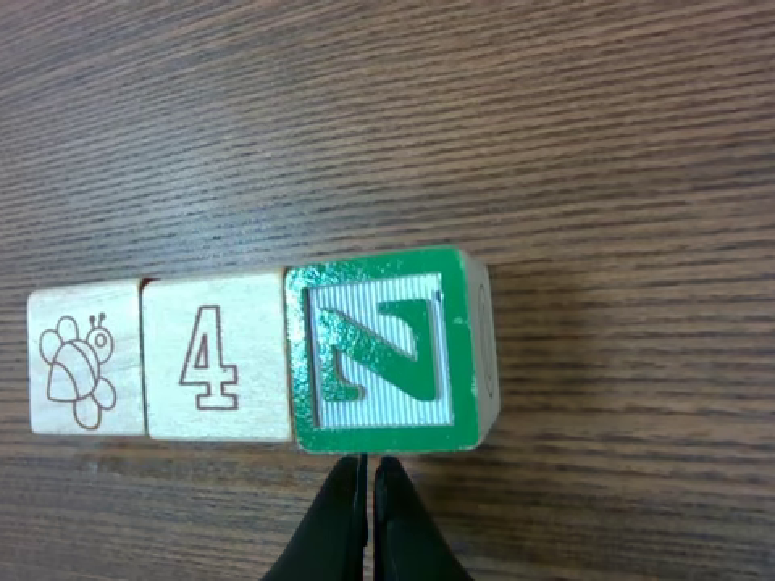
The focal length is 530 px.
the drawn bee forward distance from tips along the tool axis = 1.5 cm
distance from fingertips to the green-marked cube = 3.4 cm
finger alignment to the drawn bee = left by 5.8 cm; up by 1.7 cm
